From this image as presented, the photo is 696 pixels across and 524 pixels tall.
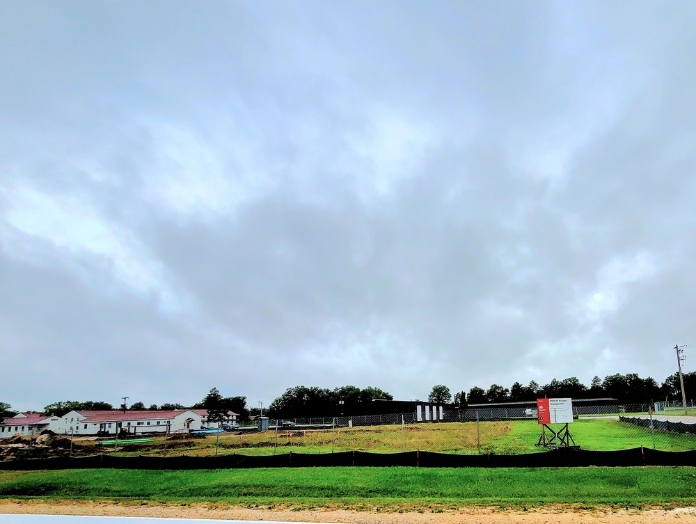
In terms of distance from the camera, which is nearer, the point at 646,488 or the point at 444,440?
the point at 646,488

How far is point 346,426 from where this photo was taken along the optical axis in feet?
187

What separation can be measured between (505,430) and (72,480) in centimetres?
2968

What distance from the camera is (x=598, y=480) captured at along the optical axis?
14734 millimetres

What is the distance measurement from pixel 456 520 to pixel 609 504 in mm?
3980

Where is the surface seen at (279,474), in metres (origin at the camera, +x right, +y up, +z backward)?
(-2.36, -7.31, -17.75)

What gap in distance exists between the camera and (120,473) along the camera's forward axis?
19.5 metres

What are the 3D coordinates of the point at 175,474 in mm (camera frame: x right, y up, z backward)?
(-6279, -7732, -18703)

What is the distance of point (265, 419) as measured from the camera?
67.4 meters

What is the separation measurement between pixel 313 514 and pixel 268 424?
2322 inches

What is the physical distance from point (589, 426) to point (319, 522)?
30759 mm

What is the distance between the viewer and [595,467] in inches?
651

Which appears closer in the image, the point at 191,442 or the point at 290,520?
the point at 290,520

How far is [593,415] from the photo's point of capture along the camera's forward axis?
198ft

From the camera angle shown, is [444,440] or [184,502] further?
[444,440]

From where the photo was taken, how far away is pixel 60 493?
16859mm

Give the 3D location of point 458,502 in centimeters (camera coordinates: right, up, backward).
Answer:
(286, -622, -1334)

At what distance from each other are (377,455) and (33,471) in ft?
46.9

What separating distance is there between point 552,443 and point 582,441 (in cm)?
307

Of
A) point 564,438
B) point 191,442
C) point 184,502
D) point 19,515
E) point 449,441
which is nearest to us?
point 19,515

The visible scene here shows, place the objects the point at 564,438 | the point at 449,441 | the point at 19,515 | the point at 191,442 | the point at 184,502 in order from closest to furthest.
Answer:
the point at 19,515, the point at 184,502, the point at 564,438, the point at 449,441, the point at 191,442

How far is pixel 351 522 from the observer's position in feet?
37.9

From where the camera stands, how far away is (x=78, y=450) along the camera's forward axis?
129 feet
